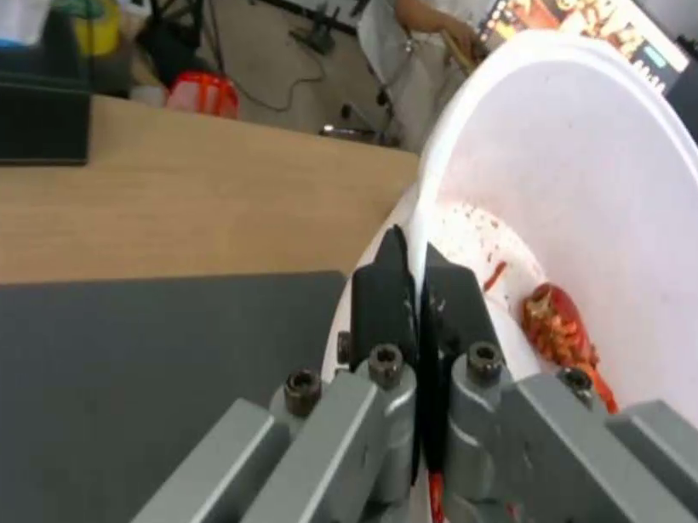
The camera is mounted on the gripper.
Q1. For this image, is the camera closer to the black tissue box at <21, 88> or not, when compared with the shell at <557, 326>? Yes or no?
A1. no

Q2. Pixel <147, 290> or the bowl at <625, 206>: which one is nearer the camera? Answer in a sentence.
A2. Between the bowl at <625, 206> and pixel <147, 290>, the nearer to the camera turns out to be the bowl at <625, 206>.

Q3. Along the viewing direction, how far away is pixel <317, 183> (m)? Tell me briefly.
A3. The z-distance from the camera to pixel <317, 183> is 0.768 m.

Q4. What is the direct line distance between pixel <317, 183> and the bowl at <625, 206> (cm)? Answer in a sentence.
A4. The straight-line distance between pixel <317, 183> and the bowl at <625, 206> is 60.2 cm.

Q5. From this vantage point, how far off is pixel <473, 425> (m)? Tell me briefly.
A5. Measured from the camera, pixel <473, 425> is 0.088 m away.

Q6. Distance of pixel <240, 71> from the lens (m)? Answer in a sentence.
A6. From where the picture was taken, pixel <240, 71> is about 2.391 m away.

